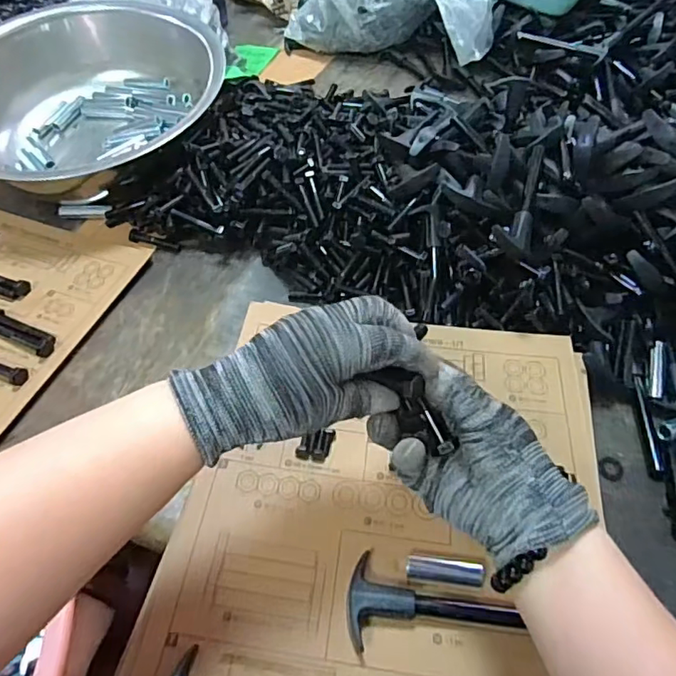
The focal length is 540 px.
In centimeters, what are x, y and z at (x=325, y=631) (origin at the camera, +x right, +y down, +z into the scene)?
(-0.8, 18.6, 37.0)

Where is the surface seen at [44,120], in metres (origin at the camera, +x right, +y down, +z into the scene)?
(-0.411, -0.306, 0.720)

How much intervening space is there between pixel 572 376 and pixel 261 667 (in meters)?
0.33

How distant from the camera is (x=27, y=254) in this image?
60.1 centimetres

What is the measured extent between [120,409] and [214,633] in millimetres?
179

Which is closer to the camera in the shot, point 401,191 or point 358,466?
point 358,466

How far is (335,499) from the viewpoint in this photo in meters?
0.42

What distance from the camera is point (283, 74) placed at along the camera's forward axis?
0.84 metres

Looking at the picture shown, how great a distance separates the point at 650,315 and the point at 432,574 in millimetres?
328

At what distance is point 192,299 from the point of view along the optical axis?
1.836 feet

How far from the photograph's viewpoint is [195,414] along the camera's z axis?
27.3 cm

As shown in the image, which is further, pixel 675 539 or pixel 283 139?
pixel 283 139

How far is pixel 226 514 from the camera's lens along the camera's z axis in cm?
40.9

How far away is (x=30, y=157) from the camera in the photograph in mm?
696

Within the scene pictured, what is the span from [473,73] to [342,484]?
696 mm

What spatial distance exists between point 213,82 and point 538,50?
0.50 m

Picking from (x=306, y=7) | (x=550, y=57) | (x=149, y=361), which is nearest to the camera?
(x=149, y=361)

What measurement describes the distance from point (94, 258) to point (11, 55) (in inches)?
12.17

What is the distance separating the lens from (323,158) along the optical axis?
60.5 centimetres

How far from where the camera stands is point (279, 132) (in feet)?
2.01

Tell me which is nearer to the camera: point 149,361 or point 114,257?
point 149,361

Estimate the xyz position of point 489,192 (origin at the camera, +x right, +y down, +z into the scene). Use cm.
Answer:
(14.3, -13.9, 49.9)

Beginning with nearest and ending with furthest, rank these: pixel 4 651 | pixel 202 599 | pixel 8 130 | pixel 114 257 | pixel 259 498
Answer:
pixel 4 651
pixel 202 599
pixel 259 498
pixel 114 257
pixel 8 130
